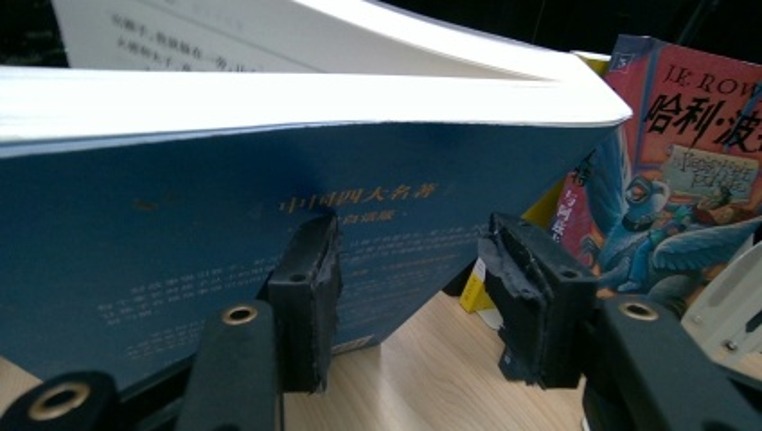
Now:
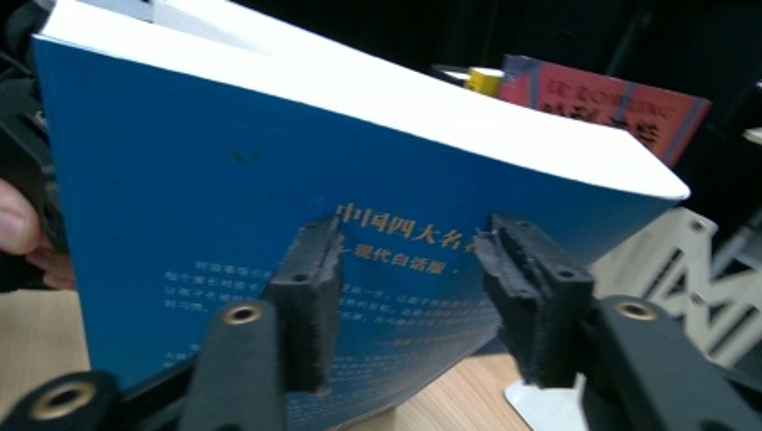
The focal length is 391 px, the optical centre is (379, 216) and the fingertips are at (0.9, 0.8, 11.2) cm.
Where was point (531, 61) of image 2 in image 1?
[653, 43]
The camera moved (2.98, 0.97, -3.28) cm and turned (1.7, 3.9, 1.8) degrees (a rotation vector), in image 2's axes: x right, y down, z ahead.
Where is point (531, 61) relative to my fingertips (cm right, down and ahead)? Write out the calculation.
Same point in image 1: (653, 43)
Lens distortion: small
Without the rotation = (653, 43) rotated by (-1.7, -3.9, -1.8) degrees = (607, 56)
Parallax in x = 607 - 531 = 76 px
Pixels from centre = 607 - 379 = 228 px
Depth = (focal length × move right - pixels from centre × move ahead) / parallax = (391 × 2.98 - 228 × (-3.28)) / 76 = (1165.18 - (-747.84)) / 76 = 1913.02 / 76 = 25.2 cm
Right of the camera = (x - centre x) × depth / focal length = (531 - 379) × 25.2 / 391 = 9.8 cm
Down from the camera = (y - centre y) × depth / focal length = (61 - 216) × 25.2 / 391 = -10.0 cm
From the fingertips = (right, down, depth) - fingertips = (9.8, -10.0, 25.2) - (0.9, 0.8, 11.2) = (8.9, -10.8, 14.0) cm
Between the fingers? no
